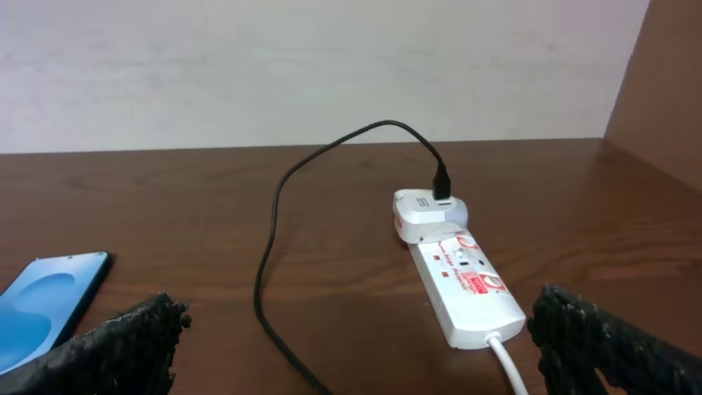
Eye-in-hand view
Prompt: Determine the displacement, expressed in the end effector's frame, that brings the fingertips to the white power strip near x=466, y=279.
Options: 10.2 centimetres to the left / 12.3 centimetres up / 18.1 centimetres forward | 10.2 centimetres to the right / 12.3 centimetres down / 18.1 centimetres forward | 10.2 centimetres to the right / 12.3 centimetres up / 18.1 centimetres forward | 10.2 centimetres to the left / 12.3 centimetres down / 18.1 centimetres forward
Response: 10.2 centimetres to the right / 12.3 centimetres down / 18.1 centimetres forward

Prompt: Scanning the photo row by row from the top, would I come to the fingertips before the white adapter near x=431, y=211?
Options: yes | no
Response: no

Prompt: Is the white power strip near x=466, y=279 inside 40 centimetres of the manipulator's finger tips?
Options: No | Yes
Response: Yes

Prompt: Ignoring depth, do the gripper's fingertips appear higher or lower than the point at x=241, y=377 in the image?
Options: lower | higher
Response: higher

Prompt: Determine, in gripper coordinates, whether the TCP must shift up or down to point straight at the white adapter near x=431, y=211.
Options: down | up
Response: down

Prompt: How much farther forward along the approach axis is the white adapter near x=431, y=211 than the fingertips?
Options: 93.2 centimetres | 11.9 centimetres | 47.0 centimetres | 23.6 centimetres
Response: 23.6 centimetres

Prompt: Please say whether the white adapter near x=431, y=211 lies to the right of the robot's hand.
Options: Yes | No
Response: Yes

